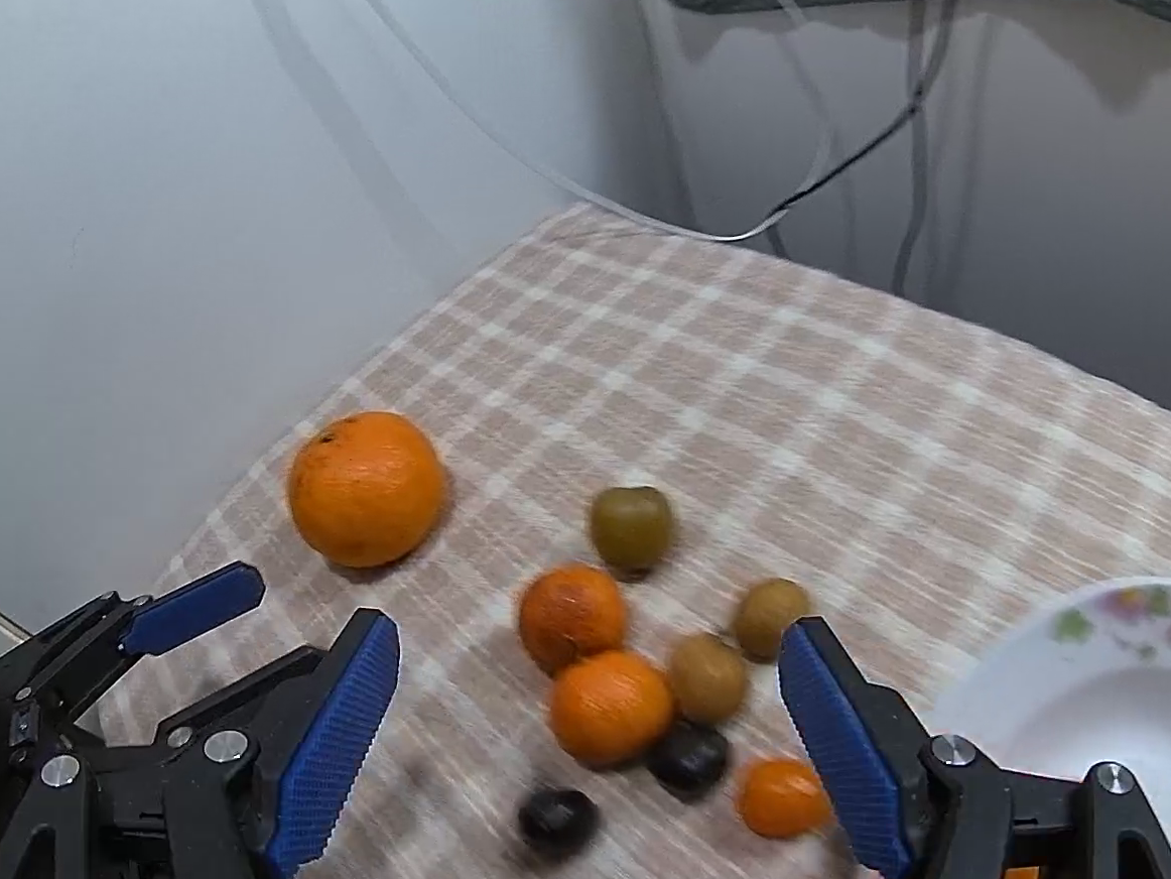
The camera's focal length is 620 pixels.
between the rounder orange at (369, 481) and the green fruit at (632, 521), the smaller one irl is the green fruit.
The green fruit at (632, 521), compared to the pink-and-white checked cloth at (884, 454), appears on the left side in the image.
The horizontal direction the rounder orange at (369, 481) must move in the image to reach the green fruit at (632, 521) is right.
Carrying the flowered white plate at (1052, 708) to the rounder orange at (369, 481) means a horizontal move to the left in the frame.
the depth move for the flowered white plate at (1052, 708) to reach the pink-and-white checked cloth at (884, 454), relative to the camera, is farther
Pushing the green fruit at (632, 521) to the flowered white plate at (1052, 708) moves it, in depth from the camera, closer
